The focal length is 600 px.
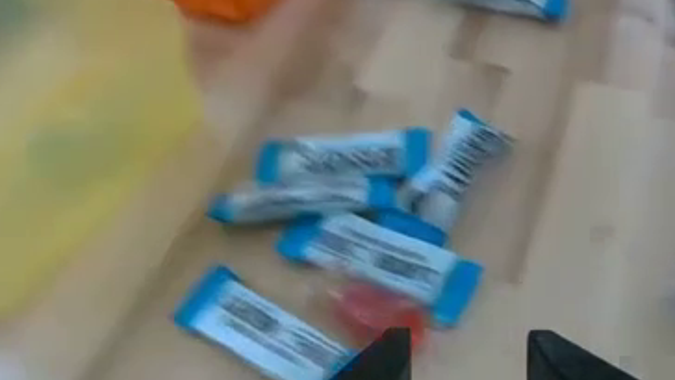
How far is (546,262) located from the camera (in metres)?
0.276

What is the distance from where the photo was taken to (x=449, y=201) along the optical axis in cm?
29.5

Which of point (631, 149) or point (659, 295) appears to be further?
point (631, 149)

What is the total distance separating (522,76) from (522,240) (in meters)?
0.124

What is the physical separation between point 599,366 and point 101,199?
0.297 metres

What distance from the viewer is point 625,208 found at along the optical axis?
289mm

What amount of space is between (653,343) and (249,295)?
18.2 cm

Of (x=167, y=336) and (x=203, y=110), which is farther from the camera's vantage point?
(x=203, y=110)

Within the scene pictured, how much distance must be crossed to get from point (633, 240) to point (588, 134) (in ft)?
0.244

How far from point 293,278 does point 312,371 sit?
5.9 cm

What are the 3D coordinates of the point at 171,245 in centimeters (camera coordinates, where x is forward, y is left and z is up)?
(31.8, 8.3, -2.9)

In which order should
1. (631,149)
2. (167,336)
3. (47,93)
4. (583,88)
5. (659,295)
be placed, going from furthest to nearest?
1. (47,93)
2. (583,88)
3. (631,149)
4. (167,336)
5. (659,295)

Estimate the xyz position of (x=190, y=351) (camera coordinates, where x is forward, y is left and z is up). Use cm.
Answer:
(27.5, 6.6, -7.3)

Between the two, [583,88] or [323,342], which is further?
[583,88]

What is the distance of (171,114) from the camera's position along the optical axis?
0.357 metres

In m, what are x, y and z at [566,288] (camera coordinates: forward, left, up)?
(0.265, -0.106, -0.045)

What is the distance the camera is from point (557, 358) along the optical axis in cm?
8.5

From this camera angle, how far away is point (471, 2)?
0.416m

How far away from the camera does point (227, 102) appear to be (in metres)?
0.387

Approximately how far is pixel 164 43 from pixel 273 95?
7.4 cm

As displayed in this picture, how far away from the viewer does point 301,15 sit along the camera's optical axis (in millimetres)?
437

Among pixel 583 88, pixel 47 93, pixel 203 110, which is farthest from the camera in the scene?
pixel 47 93

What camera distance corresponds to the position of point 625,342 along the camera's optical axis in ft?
0.798
